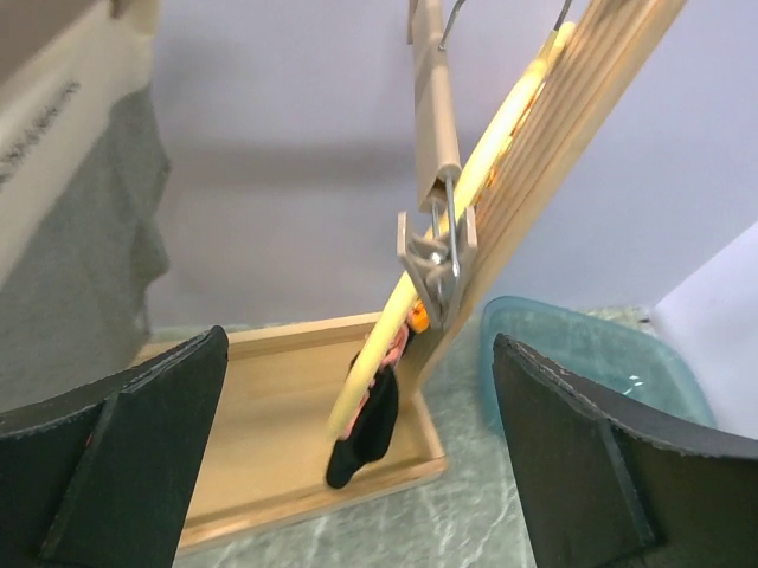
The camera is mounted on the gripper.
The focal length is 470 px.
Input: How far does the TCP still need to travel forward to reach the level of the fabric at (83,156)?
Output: 14.3 cm
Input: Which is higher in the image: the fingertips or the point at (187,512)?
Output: The fingertips
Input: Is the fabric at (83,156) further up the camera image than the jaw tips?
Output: Yes
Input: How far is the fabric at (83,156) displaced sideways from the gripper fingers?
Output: Left by 16.6 cm
